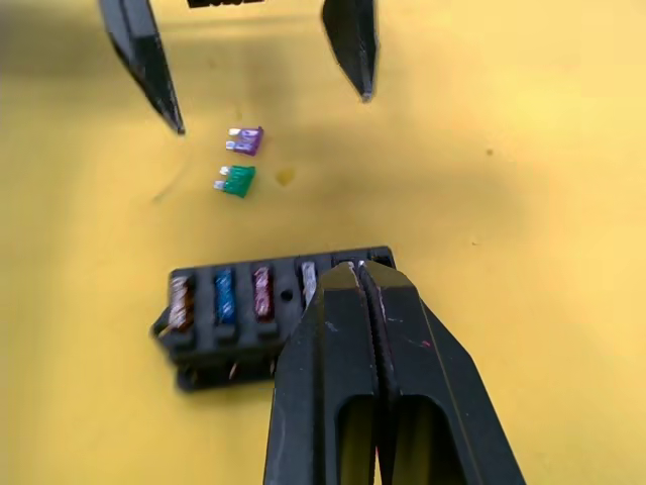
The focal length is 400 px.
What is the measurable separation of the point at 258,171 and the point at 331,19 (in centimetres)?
8.4

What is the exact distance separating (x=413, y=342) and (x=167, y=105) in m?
0.115

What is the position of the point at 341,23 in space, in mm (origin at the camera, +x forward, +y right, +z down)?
(163, 8, -91)

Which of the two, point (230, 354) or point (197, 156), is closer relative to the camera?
point (230, 354)

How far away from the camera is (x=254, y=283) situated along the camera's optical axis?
0.484ft

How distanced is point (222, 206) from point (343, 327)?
0.488 ft

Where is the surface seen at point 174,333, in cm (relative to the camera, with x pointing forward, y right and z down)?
(13.9, -5.3, 3.3)

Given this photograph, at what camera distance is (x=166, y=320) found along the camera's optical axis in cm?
15.8

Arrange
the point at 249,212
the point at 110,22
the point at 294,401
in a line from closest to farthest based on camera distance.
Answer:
the point at 294,401 < the point at 110,22 < the point at 249,212

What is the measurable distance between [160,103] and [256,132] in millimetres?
98

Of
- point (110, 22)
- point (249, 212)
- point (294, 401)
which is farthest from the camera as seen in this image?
point (249, 212)

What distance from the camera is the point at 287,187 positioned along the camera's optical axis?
0.210 metres

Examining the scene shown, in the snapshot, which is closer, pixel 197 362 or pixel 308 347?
pixel 308 347

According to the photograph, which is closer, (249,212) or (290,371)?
(290,371)

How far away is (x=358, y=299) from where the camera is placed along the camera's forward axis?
0.239ft

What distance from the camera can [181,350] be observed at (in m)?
0.139

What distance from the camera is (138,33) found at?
0.128 m

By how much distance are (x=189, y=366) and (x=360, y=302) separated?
0.329ft

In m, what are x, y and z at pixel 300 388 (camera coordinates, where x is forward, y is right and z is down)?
(0.060, -0.004, 0.023)

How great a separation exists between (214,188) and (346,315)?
0.156m

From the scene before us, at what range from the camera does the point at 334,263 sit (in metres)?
0.154

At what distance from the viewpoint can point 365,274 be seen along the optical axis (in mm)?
84

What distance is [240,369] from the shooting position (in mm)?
152
